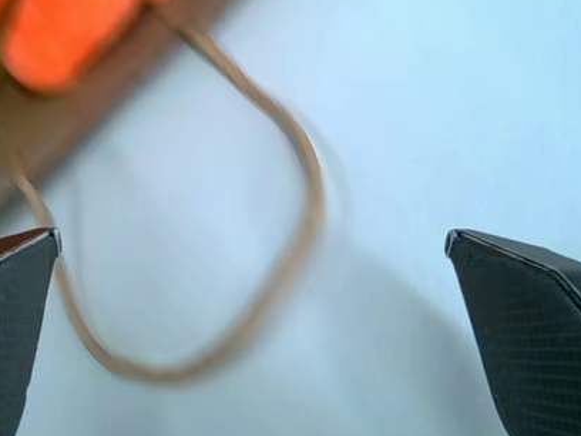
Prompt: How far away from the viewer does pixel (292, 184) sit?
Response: 16 centimeters

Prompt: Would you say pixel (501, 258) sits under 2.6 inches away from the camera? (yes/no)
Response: no

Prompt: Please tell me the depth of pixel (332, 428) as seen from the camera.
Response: 13 centimeters

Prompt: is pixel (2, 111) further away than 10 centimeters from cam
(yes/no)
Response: yes

